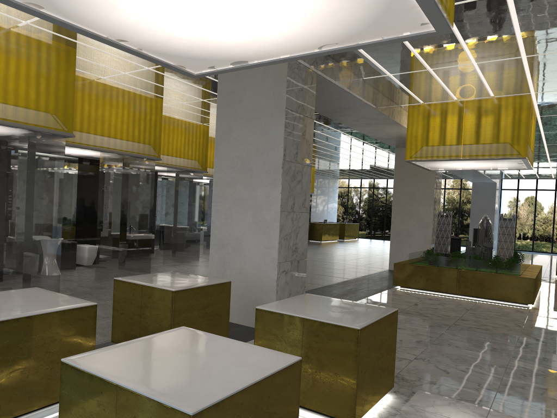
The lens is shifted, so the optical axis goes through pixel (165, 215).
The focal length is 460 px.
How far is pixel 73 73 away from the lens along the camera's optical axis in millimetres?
10780

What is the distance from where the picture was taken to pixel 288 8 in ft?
13.3

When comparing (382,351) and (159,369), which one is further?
(382,351)

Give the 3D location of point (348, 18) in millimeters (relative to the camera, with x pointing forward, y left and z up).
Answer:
(4210, -1663, 1788)

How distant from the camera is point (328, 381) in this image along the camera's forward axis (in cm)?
524

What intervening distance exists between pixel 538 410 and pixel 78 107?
11385 millimetres

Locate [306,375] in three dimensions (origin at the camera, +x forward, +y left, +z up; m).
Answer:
(5.42, -1.64, -1.86)

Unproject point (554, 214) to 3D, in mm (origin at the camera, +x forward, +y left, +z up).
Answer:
(36362, -30416, 107)

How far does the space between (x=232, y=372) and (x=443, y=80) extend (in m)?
11.6

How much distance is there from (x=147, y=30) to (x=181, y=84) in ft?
29.4

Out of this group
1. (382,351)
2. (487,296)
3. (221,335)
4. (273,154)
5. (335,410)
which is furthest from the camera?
(487,296)

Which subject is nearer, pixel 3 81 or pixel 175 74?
pixel 3 81

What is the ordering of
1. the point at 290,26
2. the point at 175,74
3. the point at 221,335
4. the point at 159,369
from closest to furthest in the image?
the point at 159,369, the point at 290,26, the point at 221,335, the point at 175,74

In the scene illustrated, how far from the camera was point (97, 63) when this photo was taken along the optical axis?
11944 mm

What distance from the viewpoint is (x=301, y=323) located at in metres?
5.47

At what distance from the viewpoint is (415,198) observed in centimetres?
1990

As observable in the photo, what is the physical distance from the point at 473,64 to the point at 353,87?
8.44ft

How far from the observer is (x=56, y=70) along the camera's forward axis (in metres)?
10.4

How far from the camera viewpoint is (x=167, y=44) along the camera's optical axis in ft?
16.8

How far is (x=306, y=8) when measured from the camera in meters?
4.05

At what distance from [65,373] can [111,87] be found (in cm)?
1140

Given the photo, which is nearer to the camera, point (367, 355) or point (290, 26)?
point (290, 26)

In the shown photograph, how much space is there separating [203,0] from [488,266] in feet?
46.0
